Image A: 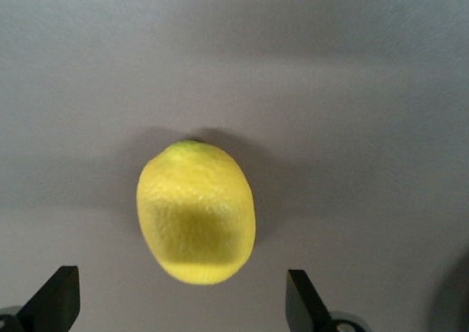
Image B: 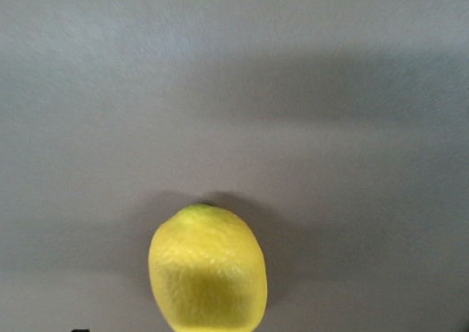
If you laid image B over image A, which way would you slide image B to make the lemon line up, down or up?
up
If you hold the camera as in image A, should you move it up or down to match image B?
up
